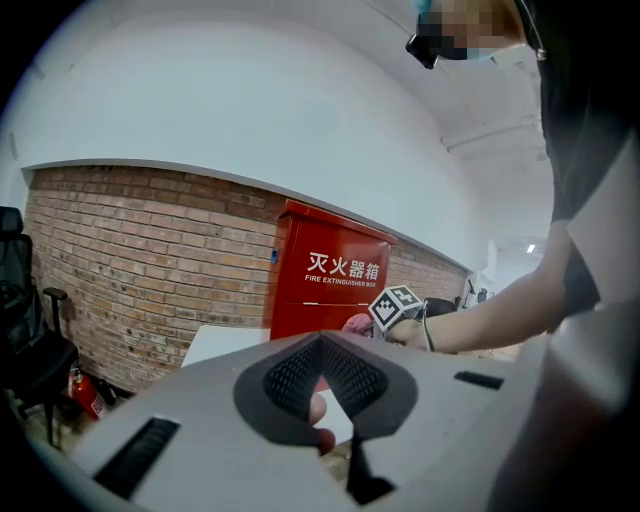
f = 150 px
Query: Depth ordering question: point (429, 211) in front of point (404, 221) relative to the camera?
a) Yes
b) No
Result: b
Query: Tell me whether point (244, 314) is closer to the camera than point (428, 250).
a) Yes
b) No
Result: a
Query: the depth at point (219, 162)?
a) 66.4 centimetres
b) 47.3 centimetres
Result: b
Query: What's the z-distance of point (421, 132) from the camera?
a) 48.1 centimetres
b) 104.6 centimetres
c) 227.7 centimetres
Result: b
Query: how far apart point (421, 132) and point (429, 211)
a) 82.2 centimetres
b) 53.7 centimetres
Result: a
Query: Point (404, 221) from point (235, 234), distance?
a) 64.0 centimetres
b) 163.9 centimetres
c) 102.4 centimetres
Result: c
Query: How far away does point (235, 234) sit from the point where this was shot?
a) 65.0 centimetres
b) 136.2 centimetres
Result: a
